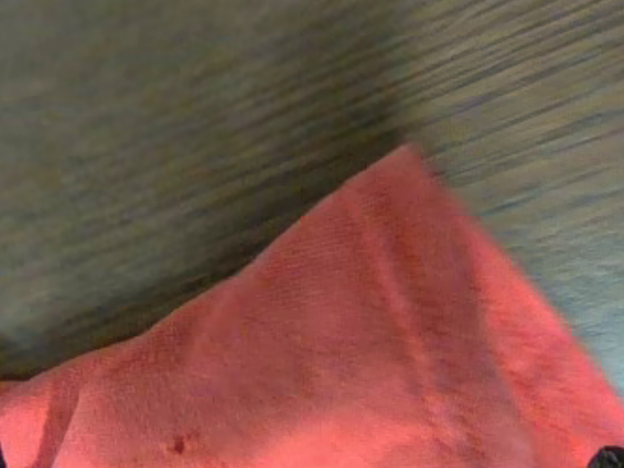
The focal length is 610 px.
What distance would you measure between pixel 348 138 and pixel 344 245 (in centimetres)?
2.8

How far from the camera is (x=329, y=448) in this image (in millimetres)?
112

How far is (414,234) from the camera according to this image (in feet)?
0.357

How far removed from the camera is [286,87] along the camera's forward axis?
12.7 centimetres

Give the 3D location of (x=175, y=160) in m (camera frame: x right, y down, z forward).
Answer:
(-0.029, -0.016, 0.131)

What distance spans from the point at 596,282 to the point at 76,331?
113mm

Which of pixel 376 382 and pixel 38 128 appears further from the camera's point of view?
pixel 38 128

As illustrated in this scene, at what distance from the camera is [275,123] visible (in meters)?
0.128

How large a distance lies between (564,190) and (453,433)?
0.052 m

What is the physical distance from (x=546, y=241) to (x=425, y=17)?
0.165 feet

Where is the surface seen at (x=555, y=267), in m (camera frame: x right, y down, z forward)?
(0.049, 0.007, 0.123)

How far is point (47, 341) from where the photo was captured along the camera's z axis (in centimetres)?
13.9

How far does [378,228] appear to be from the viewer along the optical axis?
109mm

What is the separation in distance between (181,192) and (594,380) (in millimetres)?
93

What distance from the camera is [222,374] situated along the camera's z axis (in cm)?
10.7

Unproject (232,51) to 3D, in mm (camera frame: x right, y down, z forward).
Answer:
(-17, -38, 127)

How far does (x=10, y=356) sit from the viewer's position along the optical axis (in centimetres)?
14.1

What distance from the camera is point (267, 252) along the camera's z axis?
0.368 feet

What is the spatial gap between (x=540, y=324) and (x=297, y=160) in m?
0.059

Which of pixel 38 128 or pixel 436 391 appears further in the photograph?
pixel 38 128
